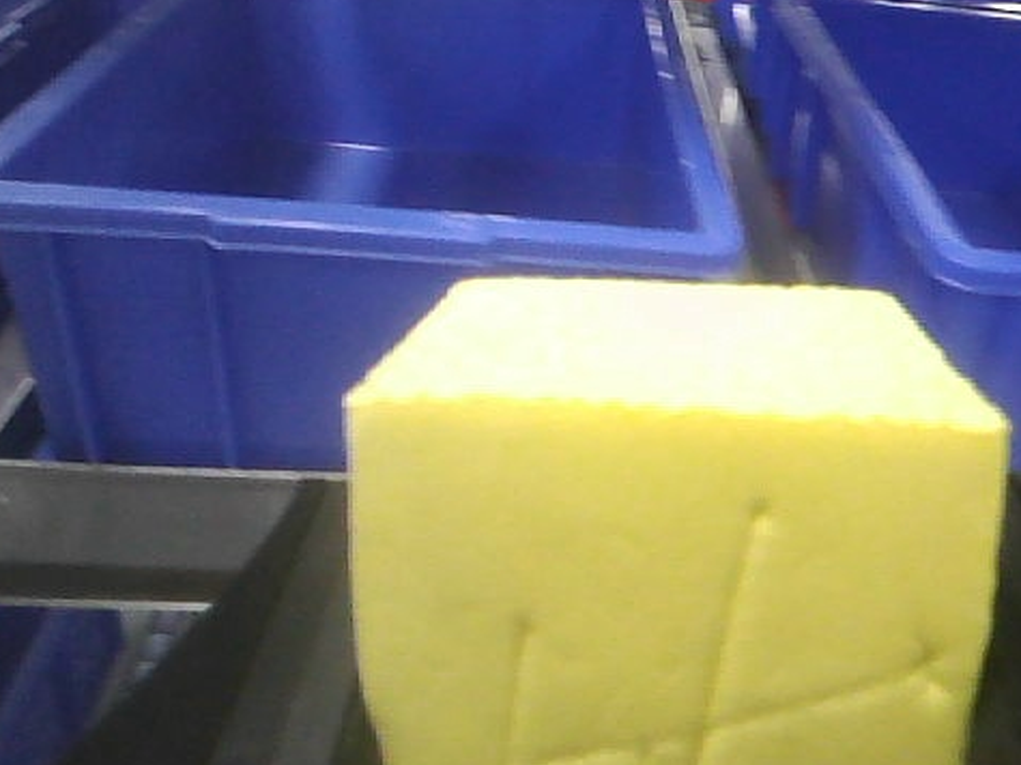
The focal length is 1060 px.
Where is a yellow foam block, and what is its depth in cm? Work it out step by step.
Location: (680, 576)
Edges: (351, 543), (998, 543)
Span in pixels = 998 − 351 = 647 px
Physical span ≈ 5.1 cm
Distance from the camera = focal length × physical span ÷ span in pixels = 1060 × 5.1 ÷ 647 = 8.4 cm
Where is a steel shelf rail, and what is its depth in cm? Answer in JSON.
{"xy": [112, 531], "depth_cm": 53.5}
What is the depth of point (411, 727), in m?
0.086
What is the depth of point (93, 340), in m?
0.516
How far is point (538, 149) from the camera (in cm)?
98.2
